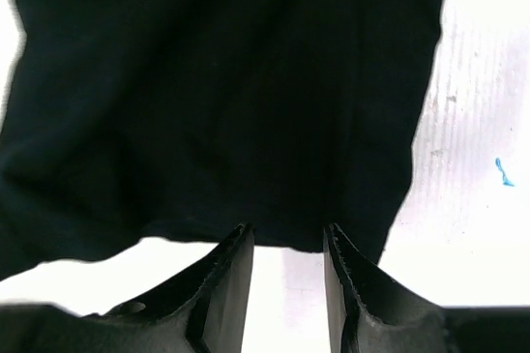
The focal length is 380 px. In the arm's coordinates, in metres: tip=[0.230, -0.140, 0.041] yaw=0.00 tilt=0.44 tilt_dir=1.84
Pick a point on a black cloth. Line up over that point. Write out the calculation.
Black cloth: at (211, 81)
Where the gripper would land: (298, 200)
Offset right in the picture ≈ -0.034 m
Offset up in the picture ≈ 0.052 m
Picture right, in the arm's axes = (cos(yaw), sin(yaw)) = (cos(0.00), sin(0.00)) = (1.000, 0.000)
Picture up, in the arm's axes = (-sin(yaw), cos(yaw)) = (0.000, 1.000)
Move = offset right · picture right + offset up · picture up = -0.034 · (1.000, 0.000) + 0.052 · (0.000, 1.000) = (-0.034, 0.052) m
New position = tip + move = (0.230, -0.140) + (-0.034, 0.052) = (0.196, -0.088) m
Length of the move = √((-0.034)² + 0.052²) = 0.062 m
Already lined up (within 0.02 m)? 0.062 ≥ 0.02, so no
